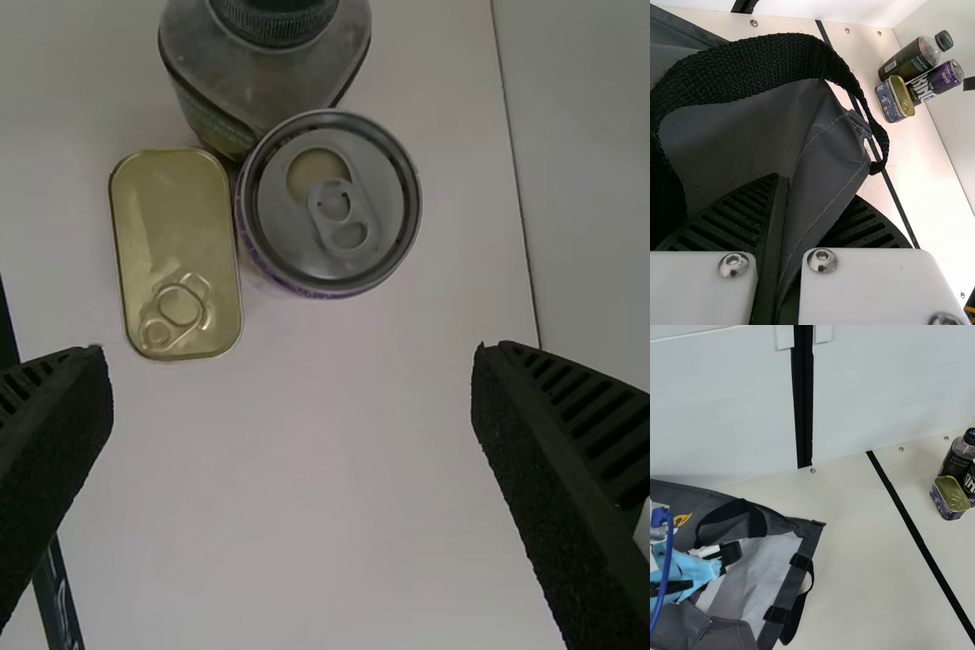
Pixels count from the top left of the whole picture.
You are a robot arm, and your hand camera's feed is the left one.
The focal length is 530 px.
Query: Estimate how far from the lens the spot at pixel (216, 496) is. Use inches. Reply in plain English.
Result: 12.1 in.
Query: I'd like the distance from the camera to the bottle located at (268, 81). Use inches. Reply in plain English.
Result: Looks like 6.7 in.
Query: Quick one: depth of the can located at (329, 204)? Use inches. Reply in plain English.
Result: About 6.3 in.
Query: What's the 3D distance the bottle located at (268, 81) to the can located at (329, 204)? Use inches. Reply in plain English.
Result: Approximately 1.9 in.
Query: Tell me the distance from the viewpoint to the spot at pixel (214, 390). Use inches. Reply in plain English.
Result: It's 12.0 in away.
